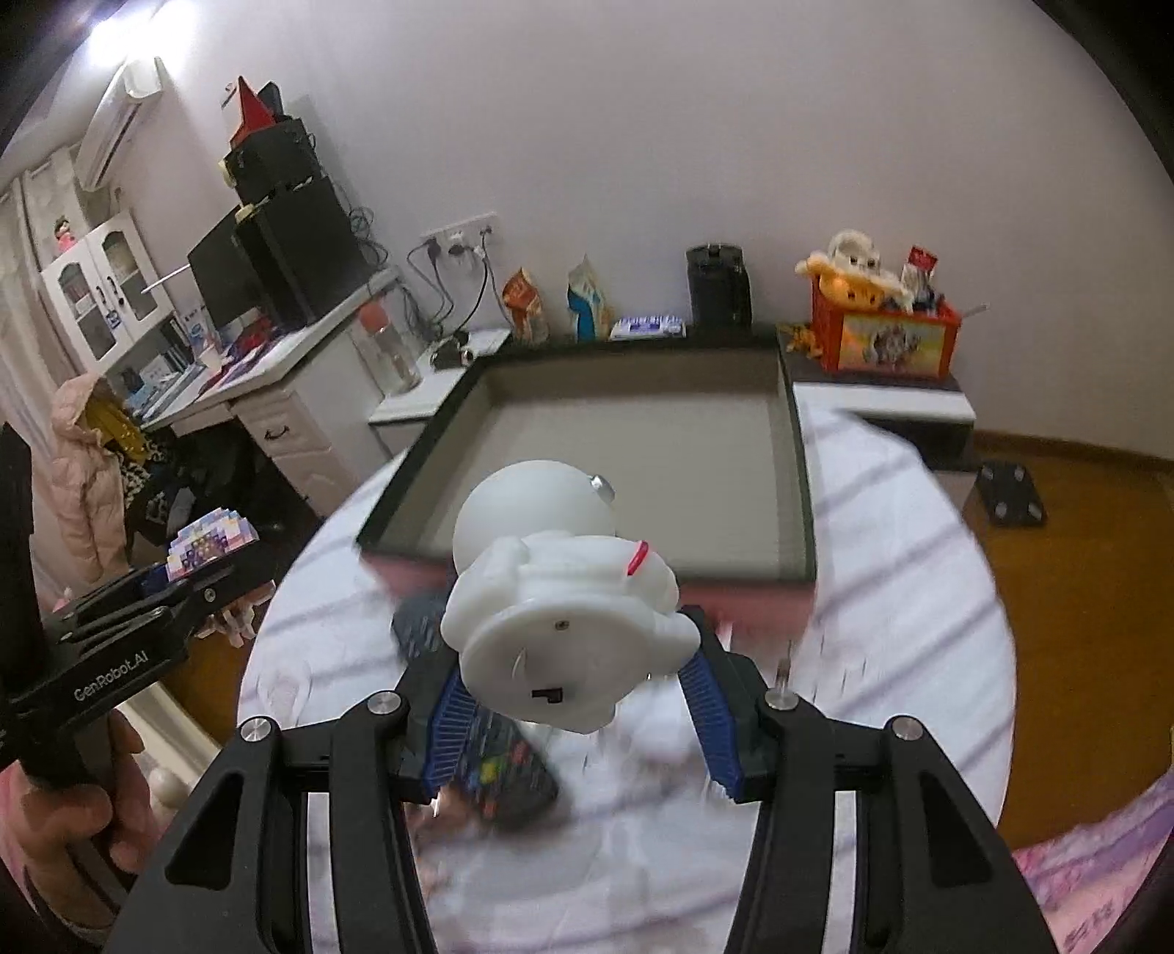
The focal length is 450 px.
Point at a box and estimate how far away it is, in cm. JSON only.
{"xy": [878, 343], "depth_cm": 75.0}
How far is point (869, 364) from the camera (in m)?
0.794
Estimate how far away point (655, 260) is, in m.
0.990
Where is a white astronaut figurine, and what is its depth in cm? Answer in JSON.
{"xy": [560, 614], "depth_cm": 8.0}
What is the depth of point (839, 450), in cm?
29.7
